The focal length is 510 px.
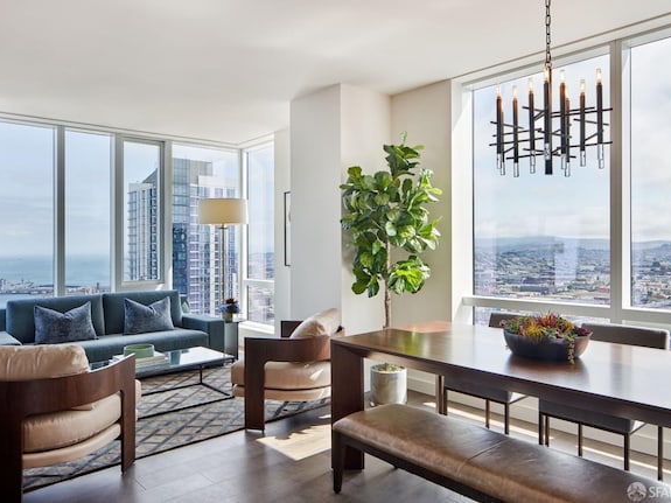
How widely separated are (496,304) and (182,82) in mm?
3347

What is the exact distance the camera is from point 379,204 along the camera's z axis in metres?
4.17

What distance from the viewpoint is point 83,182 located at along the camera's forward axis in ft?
19.4

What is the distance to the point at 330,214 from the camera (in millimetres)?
4652

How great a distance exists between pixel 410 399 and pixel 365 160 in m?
2.20

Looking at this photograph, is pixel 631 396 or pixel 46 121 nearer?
pixel 631 396

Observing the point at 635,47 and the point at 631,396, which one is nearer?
the point at 631,396

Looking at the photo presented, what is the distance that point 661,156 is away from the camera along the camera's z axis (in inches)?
136

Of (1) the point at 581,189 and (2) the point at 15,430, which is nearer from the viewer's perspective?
(2) the point at 15,430

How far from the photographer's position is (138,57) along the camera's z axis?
153 inches

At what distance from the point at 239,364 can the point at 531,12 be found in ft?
10.1

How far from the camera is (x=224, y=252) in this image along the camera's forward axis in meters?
7.05

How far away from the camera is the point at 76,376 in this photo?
2611 mm

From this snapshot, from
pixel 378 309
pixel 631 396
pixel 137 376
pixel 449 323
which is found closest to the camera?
pixel 631 396

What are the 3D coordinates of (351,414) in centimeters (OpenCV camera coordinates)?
(9, 90, 278)

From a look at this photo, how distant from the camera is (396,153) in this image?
4241 mm

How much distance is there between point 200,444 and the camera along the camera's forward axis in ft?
11.1

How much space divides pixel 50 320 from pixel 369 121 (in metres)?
3.65

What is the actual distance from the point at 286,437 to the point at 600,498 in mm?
2203

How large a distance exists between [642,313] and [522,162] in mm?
1465

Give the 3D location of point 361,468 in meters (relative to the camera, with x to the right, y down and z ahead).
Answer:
(0.15, 1.28, 2.99)

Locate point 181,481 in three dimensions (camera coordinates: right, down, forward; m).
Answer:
(-0.86, 1.29, 2.84)

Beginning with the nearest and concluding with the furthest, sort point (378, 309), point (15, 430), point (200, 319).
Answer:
point (15, 430) → point (378, 309) → point (200, 319)
